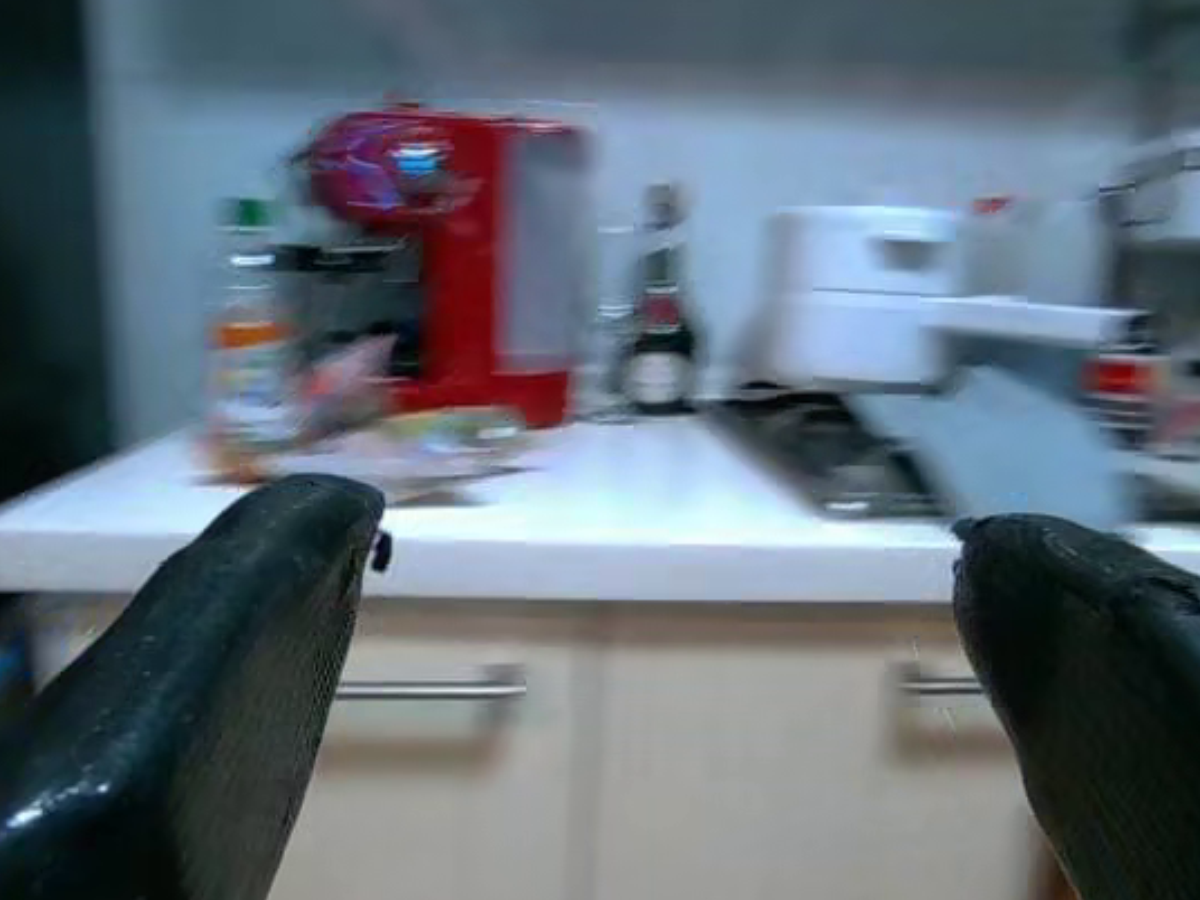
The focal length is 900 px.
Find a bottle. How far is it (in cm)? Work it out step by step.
Location: (659, 357)
Endpoints: (658, 186), (658, 415)
Span in the image = 415 - 186 = 229 px
True span ≈ 23.4 cm
Depth = focal length × true span / span in the image = 900 × 23.4 / 229 = 92.0 cm
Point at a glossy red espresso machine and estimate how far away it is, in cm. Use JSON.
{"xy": [480, 198], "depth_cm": 79.3}
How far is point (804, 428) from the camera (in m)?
0.77
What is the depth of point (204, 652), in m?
0.06
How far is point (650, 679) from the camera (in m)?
0.51
